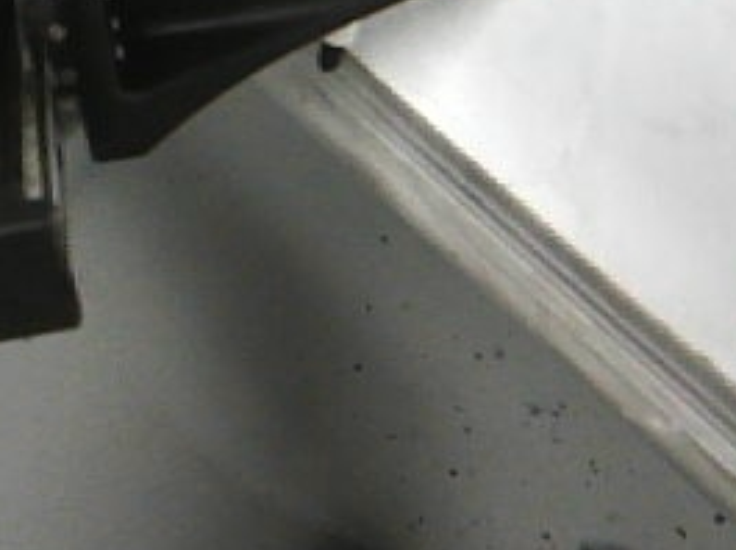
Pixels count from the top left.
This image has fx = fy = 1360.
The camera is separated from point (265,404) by 1.24m.
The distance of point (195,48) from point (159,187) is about 1.13m.
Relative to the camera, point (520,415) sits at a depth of 1.17m.
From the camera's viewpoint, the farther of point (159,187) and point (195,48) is point (159,187).
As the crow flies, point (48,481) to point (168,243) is 0.26m.
